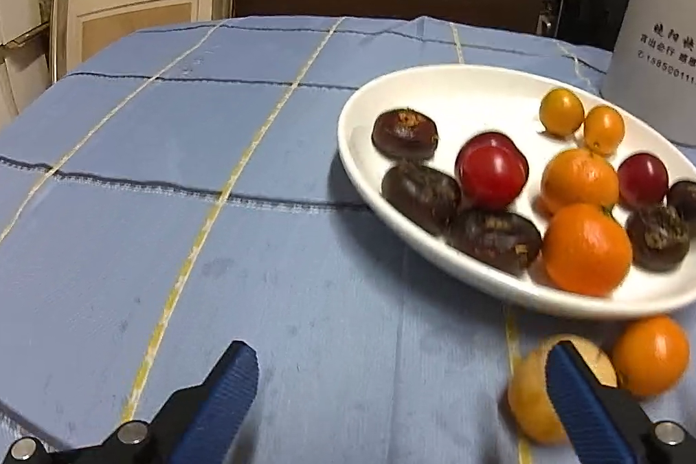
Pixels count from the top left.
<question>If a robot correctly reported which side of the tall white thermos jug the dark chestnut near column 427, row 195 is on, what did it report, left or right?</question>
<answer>left</answer>
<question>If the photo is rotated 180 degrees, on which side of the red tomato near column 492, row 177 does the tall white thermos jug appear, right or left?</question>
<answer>left</answer>
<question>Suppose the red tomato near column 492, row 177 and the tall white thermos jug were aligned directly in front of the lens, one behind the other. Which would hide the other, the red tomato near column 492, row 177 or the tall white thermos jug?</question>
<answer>the red tomato</answer>
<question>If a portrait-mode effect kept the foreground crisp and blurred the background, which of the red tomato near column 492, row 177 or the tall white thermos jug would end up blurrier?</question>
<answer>the tall white thermos jug</answer>
